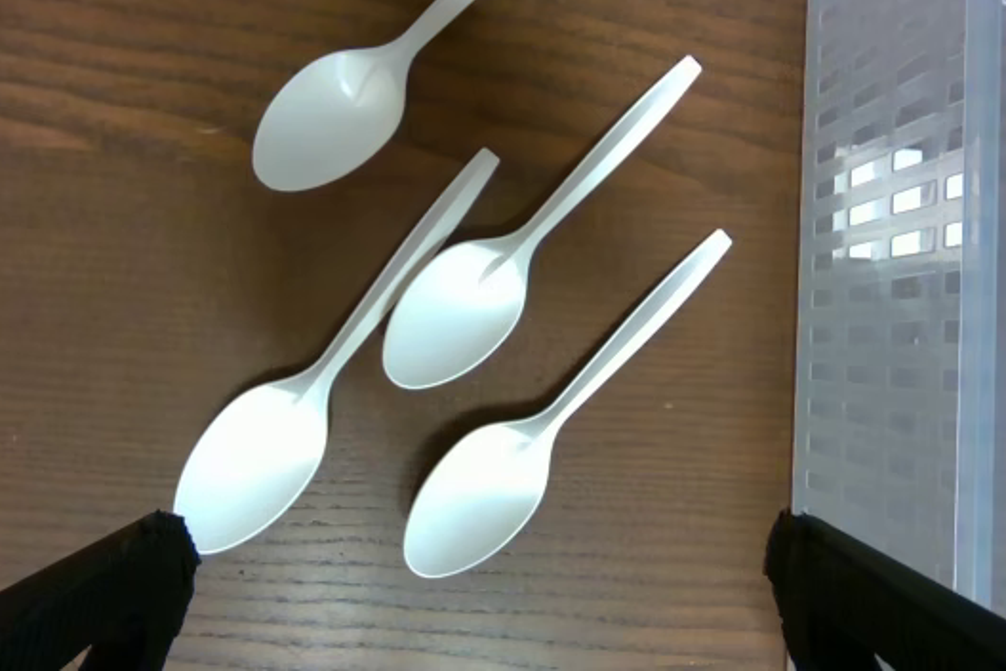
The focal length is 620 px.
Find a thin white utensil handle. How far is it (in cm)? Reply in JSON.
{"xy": [667, 298], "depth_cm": 23.4}
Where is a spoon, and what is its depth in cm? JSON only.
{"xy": [456, 317], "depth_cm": 21.2}
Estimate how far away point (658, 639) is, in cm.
23.1
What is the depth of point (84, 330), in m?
0.205
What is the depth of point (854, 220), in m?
0.211
